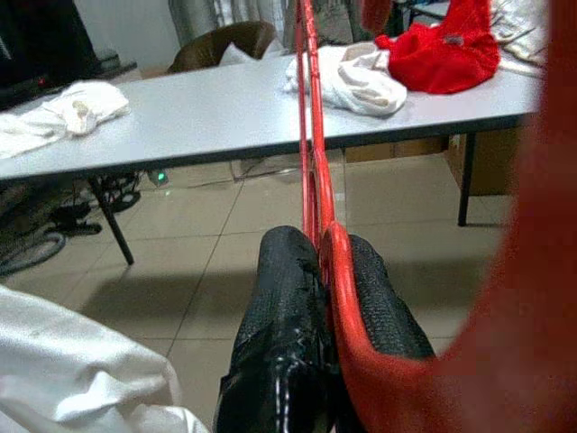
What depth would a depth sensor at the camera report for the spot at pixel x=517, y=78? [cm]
About 52.6 centimeters.
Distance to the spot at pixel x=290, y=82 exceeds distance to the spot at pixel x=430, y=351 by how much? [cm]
About 60.4 centimeters.
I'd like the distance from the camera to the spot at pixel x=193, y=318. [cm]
About 116.9 centimeters.
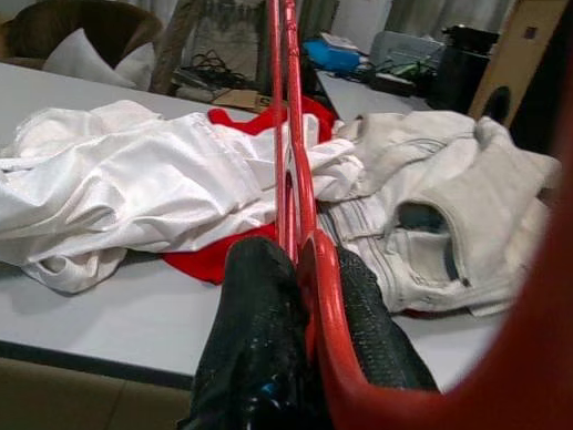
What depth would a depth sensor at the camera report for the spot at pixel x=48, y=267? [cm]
About 32.0 centimeters.
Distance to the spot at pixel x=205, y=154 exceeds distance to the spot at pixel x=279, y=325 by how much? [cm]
About 34.1 centimeters.
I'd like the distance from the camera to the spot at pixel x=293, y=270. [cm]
About 8.4 centimeters.
